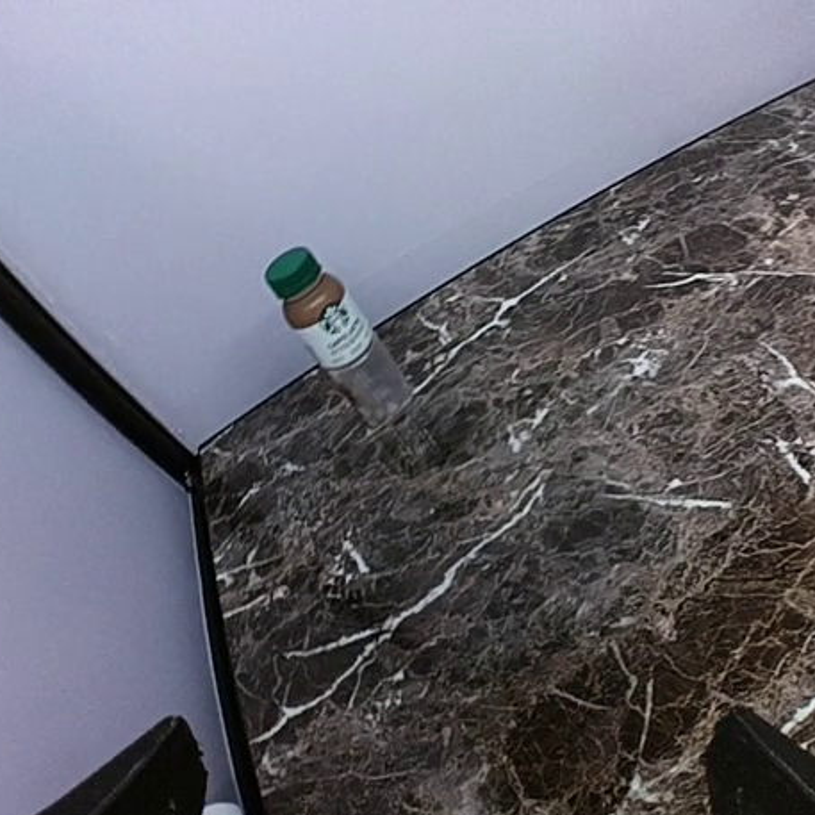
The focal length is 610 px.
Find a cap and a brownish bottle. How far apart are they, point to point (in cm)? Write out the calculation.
Cap: pixel (293, 268), depth: about 42.1 cm
Brownish bottle: pixel (321, 311), depth: about 44.1 cm
Offset in the image plane: about 3.4 cm
Depth offset = 44.1 - 42.1 = 2.0 cm
Straight-line distance = sqrt(offset in the image plane^2 + depth offset^2) = sqrt(3.4^2 + 2.0^2) = 3.9 cm
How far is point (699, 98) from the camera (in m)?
0.630
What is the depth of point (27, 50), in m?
0.369
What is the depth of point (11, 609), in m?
0.314
